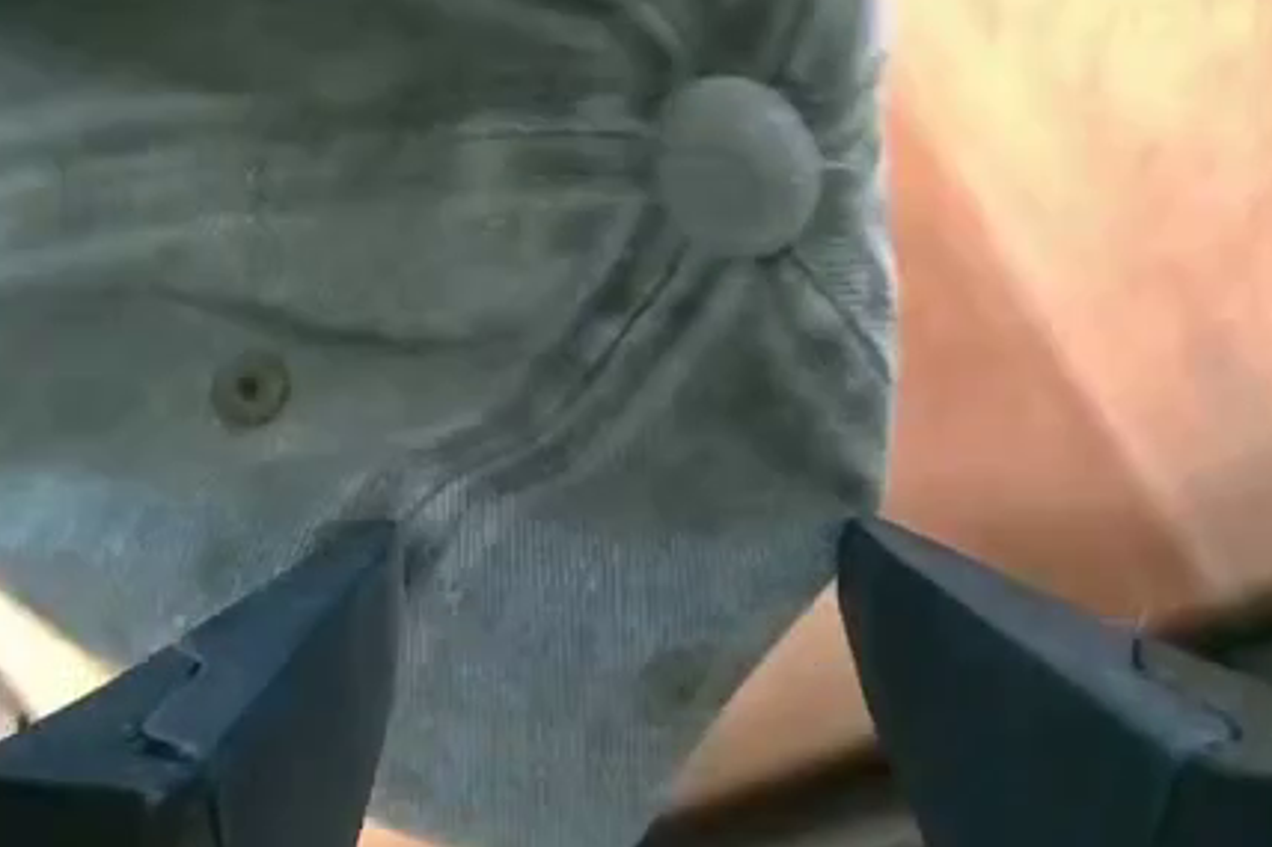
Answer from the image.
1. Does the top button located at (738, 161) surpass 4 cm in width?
No.
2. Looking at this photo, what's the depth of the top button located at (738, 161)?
About 9.6 cm.
